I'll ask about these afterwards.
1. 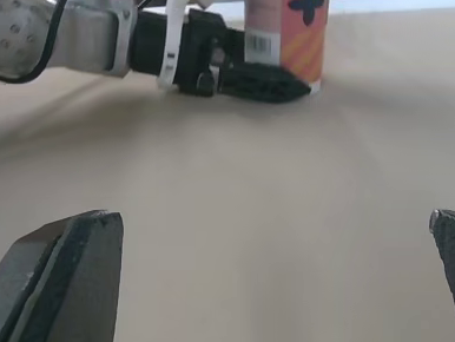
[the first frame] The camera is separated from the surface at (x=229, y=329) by 7 in.
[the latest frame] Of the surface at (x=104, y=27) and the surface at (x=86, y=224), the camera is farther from the surface at (x=104, y=27).
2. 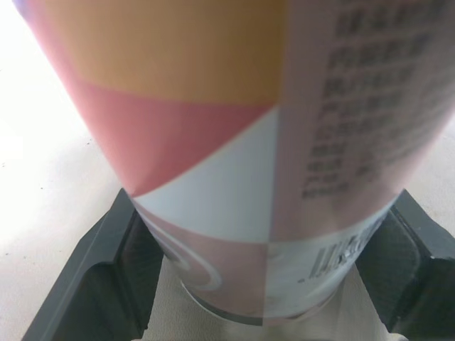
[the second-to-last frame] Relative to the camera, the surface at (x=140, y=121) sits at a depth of 13 in.
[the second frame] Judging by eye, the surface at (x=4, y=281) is 4 in from the camera.
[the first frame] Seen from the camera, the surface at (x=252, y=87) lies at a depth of 14 in.
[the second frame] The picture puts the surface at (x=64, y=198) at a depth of 5 in.
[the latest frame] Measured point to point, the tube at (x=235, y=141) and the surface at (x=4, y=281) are 4 in apart.
